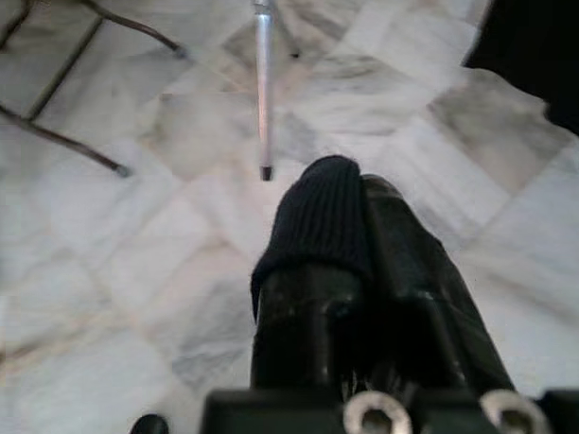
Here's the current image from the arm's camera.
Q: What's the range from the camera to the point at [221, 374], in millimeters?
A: approx. 700 millimeters
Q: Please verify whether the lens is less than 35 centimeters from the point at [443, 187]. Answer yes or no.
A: no
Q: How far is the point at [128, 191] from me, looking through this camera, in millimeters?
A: approx. 913 millimeters
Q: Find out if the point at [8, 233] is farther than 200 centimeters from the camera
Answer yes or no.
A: no
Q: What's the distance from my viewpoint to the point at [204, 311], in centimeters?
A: approx. 76.0 centimeters
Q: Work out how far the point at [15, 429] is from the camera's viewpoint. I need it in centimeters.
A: approx. 67.9 centimeters
